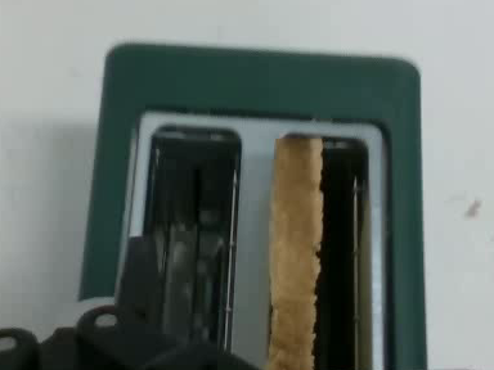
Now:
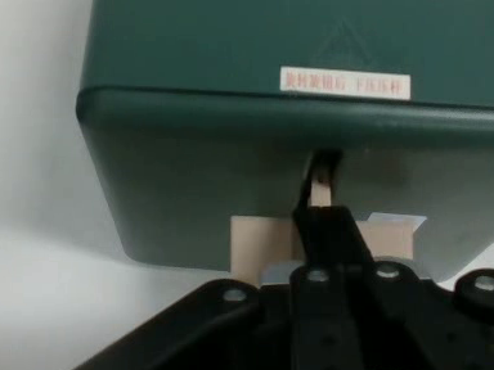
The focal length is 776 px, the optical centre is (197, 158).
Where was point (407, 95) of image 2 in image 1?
out of view
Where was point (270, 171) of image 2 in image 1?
out of view
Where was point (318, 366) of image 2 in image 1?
on the gripper
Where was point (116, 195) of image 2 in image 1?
out of view
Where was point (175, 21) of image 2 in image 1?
out of view
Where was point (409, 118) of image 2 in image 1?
out of view
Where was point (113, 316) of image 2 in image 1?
out of view
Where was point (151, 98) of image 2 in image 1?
out of view
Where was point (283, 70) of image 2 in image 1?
out of view
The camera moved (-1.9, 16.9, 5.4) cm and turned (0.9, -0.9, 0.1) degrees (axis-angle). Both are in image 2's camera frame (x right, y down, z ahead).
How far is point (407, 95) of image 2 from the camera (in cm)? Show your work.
In image 1: out of view, so can't triangulate
Estimated depth ≈ 18.3 cm
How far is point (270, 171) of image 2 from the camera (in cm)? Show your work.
In image 1: out of view, so can't triangulate
Estimated depth ≈ 20.7 cm
